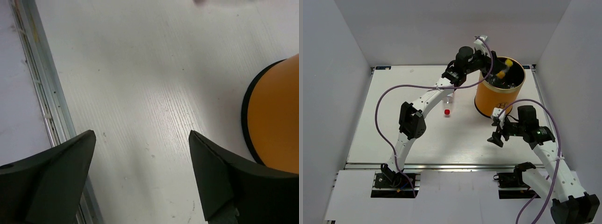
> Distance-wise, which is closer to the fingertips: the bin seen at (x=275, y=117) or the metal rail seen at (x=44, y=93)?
The bin.
